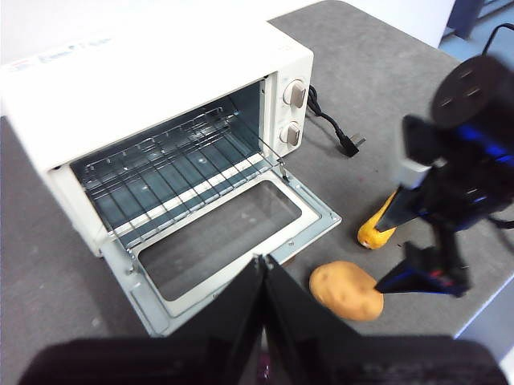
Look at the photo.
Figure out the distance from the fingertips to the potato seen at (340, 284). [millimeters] 338 millimeters
